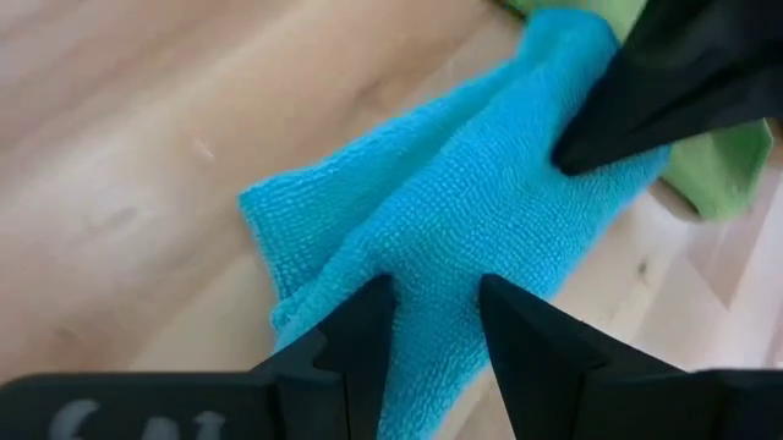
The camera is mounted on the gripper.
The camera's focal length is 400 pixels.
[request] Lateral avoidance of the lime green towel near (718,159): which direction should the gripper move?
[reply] Left
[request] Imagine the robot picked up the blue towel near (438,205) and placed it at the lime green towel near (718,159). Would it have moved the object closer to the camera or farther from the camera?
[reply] Farther
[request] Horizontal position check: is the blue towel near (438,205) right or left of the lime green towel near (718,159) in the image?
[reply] Left
